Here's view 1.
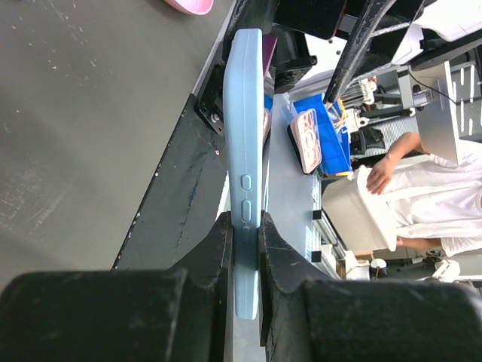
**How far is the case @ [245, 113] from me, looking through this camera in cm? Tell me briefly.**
Depth: 9.1cm.

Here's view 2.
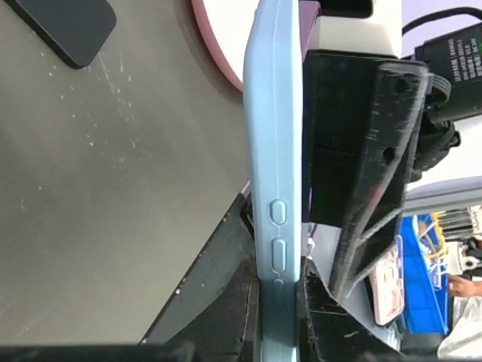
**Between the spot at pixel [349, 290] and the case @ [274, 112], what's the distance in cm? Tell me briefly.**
Straight line: 13.5cm.

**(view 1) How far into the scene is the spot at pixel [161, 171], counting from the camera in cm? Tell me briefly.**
34.0cm or so.

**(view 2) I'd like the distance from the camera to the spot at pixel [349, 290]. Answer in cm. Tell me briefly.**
Looks like 20.5cm.

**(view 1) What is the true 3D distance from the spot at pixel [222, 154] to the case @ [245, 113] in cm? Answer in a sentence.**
It comes to 36.5cm.

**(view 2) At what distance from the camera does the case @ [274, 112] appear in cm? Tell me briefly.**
Somewhere near 9.8cm.

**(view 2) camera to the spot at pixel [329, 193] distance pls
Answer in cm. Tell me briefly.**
Close to 25.1cm.

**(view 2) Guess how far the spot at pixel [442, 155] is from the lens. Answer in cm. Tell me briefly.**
About 35.0cm from the camera.

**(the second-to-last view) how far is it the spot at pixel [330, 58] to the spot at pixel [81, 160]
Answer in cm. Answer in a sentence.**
I get 36.1cm.

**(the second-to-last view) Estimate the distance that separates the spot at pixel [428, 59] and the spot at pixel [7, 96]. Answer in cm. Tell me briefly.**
Somewhere around 53.5cm.

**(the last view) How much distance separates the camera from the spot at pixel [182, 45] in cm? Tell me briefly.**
Depth: 44.2cm.

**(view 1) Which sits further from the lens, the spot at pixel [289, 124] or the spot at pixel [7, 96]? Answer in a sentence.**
The farther one is the spot at pixel [289, 124].

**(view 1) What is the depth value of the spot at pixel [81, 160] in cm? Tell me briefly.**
Maybe 25.5cm.

